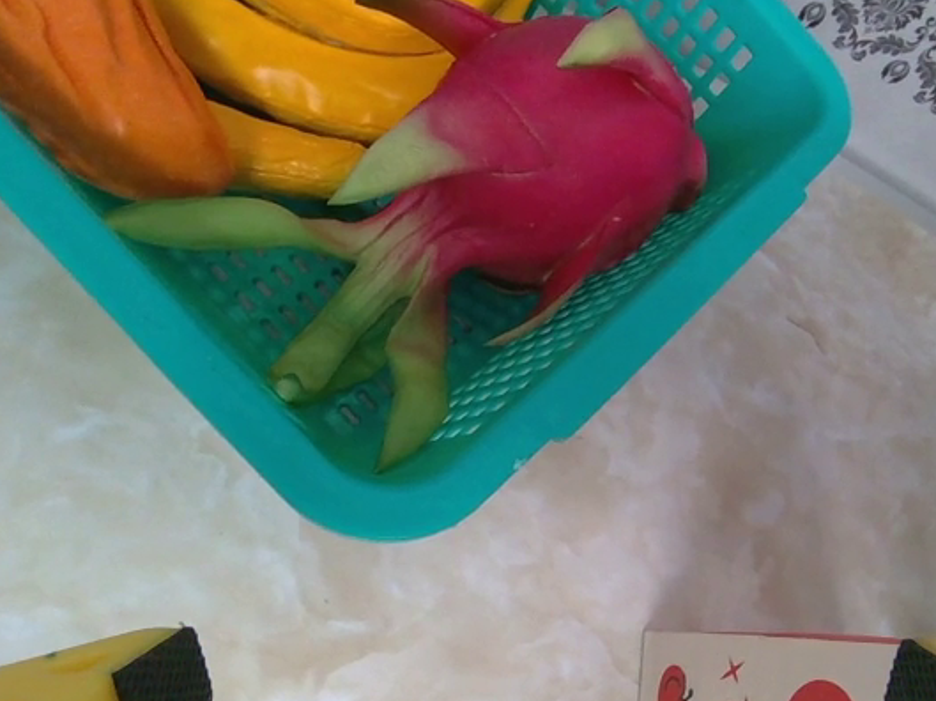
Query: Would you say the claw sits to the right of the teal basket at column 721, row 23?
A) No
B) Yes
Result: A
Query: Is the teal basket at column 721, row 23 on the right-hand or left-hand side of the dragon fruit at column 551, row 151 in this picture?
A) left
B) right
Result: B
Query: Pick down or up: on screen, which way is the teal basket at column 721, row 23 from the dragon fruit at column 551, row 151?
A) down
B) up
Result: B
